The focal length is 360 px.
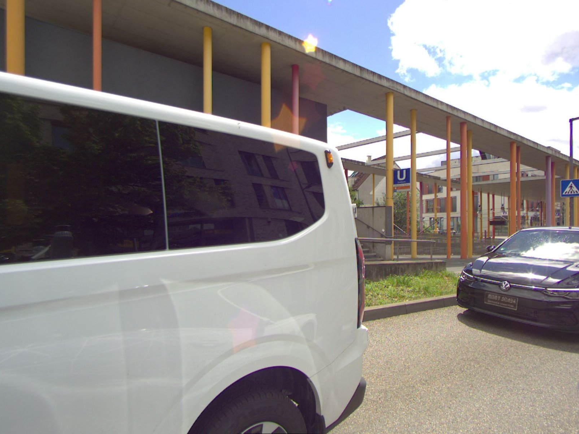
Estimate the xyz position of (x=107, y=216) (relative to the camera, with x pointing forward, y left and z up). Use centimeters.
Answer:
(131, 68, 0)

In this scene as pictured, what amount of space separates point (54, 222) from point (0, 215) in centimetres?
16

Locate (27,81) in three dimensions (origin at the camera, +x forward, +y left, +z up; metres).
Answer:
(1.03, 0.77, 0.38)

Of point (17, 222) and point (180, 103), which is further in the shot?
point (180, 103)

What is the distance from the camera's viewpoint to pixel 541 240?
6.97 m

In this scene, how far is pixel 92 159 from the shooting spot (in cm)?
130

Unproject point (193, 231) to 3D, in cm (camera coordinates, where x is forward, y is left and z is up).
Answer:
(151, 41, -6)

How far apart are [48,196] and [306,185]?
126 centimetres

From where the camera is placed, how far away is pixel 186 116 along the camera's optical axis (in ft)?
4.93

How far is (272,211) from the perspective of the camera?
5.77 feet

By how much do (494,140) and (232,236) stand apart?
23.9 m

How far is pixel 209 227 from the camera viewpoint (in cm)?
164

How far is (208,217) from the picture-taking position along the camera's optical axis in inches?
60.9

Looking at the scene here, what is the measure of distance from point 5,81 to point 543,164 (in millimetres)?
29892

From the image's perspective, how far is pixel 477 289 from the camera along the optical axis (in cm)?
526

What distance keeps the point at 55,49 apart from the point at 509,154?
24.2 m

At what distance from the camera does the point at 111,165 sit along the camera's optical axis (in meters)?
1.32

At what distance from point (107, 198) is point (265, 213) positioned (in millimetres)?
706

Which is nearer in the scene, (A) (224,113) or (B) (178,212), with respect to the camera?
(B) (178,212)

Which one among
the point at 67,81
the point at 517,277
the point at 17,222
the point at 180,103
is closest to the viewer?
the point at 17,222

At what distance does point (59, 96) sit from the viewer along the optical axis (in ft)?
4.14

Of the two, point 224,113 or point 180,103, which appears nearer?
point 180,103

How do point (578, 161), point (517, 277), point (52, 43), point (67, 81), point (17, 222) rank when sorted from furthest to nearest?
point (578, 161), point (517, 277), point (67, 81), point (52, 43), point (17, 222)
